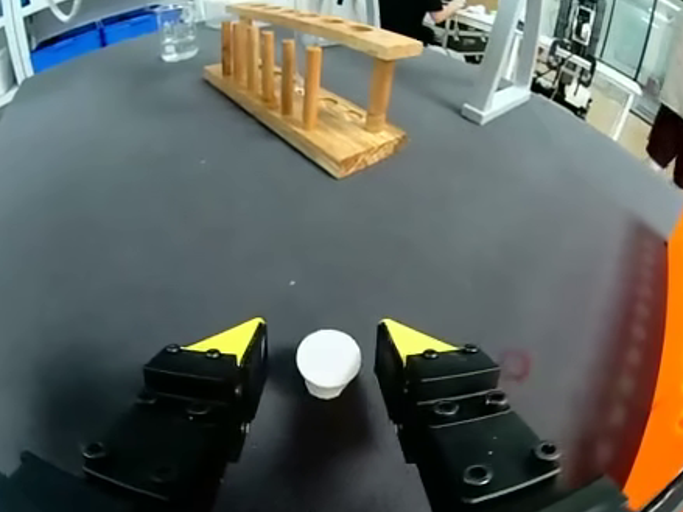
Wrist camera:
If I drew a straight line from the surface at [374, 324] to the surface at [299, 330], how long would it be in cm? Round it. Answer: ~3 centimetres.
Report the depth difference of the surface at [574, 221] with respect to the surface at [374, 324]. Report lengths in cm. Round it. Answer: ~6 centimetres.
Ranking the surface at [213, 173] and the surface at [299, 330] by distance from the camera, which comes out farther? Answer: The surface at [213, 173].
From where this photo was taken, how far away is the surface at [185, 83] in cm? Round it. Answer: ~31 centimetres.
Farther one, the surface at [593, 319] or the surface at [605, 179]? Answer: The surface at [605, 179].
